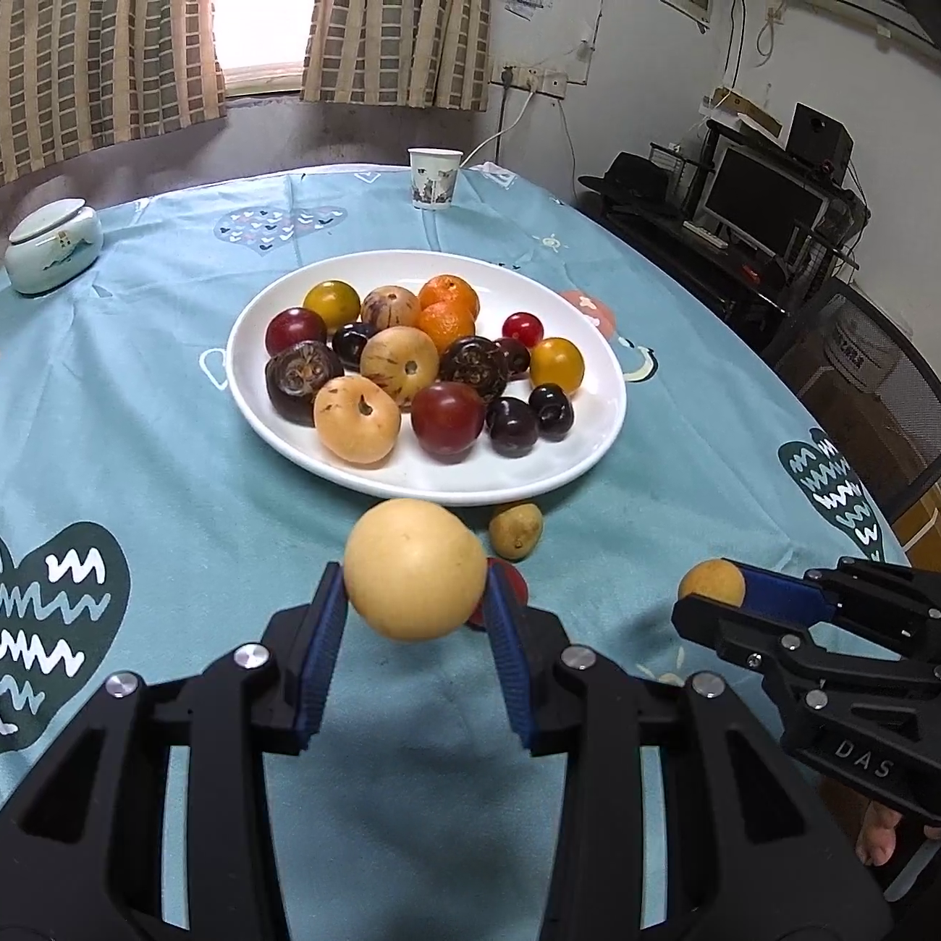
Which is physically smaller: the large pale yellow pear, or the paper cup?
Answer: The large pale yellow pear
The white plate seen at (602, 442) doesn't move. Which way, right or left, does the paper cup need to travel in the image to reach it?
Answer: Right
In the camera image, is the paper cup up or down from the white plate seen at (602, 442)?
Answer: Up
